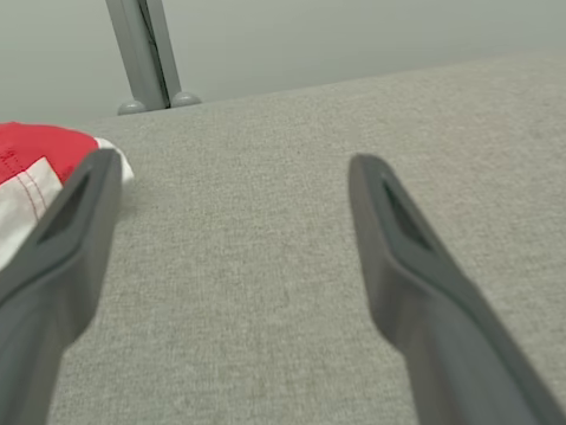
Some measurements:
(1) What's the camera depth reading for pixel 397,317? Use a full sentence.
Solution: Pixel 397,317 has a depth from the camera of 9 centimetres.
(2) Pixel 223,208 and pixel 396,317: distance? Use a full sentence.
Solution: The straight-line distance between pixel 223,208 and pixel 396,317 is 22 centimetres.
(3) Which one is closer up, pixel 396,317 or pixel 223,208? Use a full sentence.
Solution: Of pixel 396,317 and pixel 223,208, the shallower in depth is pixel 396,317.
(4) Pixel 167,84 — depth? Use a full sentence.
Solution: From the look of it, pixel 167,84 is 71 centimetres from the camera.
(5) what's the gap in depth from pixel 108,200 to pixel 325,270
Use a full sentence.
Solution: Along the optical axis, pixel 325,270 is offset behind pixel 108,200 by 17 centimetres.
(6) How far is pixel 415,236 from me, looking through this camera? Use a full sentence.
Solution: In camera coordinates, pixel 415,236 has a depth of 9 centimetres.
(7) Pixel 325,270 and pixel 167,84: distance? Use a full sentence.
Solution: The straight-line distance between pixel 325,270 and pixel 167,84 is 51 centimetres.
